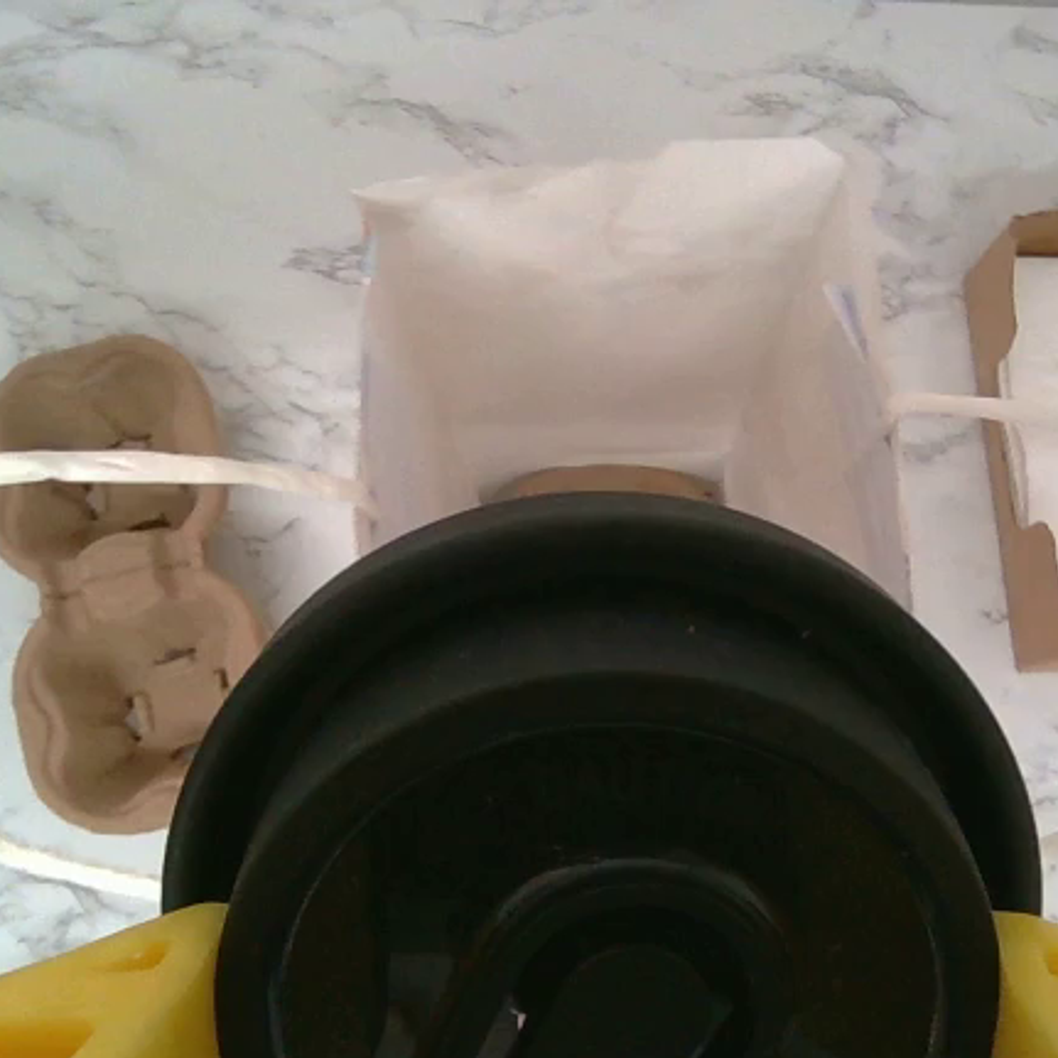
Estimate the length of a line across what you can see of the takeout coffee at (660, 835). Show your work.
Actual size ≈ 8.3 cm
Opposite edges: (170, 835), (1034, 835)
Apparent size = 1034 - 170 = 864 px
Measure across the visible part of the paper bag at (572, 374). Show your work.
Actual size ≈ 11.5 cm
Opposite edges: (363, 376), (883, 372)
Apparent size = √((883 - 363)² + (376 - 372)²) = 520 px
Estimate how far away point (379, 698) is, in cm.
8.0
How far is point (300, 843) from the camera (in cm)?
7.7
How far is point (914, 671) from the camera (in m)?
0.09
